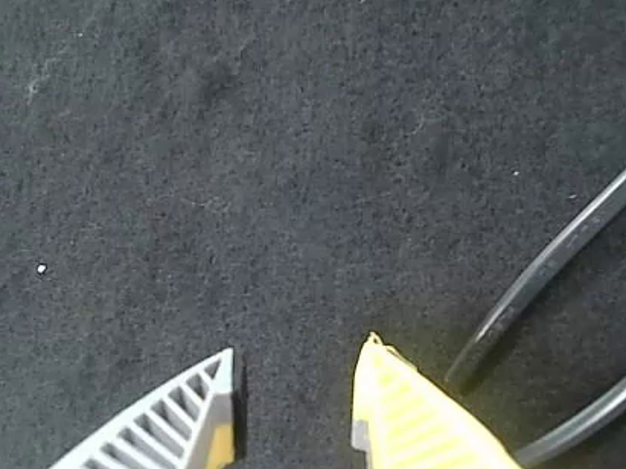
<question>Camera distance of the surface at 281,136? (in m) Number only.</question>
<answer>0.165</answer>
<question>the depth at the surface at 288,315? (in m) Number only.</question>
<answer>0.156</answer>
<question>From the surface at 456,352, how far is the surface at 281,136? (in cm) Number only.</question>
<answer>6.4</answer>
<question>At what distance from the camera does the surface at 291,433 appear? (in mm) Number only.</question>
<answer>150</answer>
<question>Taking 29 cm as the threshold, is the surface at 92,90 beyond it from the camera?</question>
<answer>no</answer>
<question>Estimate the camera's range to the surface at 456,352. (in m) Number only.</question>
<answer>0.144</answer>
